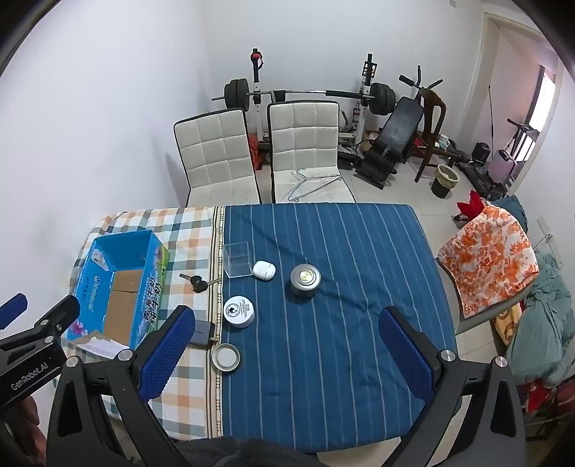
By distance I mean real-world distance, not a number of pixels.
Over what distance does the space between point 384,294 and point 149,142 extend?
1205mm

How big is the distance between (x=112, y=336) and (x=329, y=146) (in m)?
1.260

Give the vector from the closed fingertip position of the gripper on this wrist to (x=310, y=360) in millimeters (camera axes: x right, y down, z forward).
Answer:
(51, 206, 289)

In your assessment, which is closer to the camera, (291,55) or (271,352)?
(271,352)

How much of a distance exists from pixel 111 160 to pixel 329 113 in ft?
3.406

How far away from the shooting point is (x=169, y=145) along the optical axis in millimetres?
1098

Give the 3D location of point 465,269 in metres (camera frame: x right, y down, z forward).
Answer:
(0.773, 0.106, 0.714)

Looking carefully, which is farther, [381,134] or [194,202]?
[381,134]

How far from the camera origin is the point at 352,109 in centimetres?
177.1

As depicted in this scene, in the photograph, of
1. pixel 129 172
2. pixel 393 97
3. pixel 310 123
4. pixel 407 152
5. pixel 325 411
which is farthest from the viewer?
pixel 407 152

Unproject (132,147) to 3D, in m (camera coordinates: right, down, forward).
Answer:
(-0.693, -0.444, 0.754)

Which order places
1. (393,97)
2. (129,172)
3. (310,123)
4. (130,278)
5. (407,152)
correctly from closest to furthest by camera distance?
(130,278) < (129,172) < (310,123) < (393,97) < (407,152)

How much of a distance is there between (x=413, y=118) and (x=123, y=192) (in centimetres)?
203.7

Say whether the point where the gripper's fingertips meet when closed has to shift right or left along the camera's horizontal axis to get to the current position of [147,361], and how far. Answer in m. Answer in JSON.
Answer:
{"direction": "left", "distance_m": 0.053}

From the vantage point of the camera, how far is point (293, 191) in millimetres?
1098

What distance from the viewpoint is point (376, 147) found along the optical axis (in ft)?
5.047

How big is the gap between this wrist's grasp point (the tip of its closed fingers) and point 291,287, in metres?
0.359

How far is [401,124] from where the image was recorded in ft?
4.706

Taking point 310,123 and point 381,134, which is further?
point 381,134

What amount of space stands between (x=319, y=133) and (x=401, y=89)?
4.648ft

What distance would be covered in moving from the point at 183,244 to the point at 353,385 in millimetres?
565

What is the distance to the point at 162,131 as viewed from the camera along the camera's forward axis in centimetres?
99.4

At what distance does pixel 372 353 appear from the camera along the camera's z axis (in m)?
0.417

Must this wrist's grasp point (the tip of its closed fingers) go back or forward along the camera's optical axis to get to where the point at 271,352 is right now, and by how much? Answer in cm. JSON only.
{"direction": "forward", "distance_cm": 30.0}

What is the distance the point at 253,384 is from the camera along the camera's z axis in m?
0.390

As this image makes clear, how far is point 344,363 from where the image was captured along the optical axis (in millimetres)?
410

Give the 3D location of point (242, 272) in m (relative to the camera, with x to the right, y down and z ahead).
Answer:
(-0.106, 0.067, 0.535)
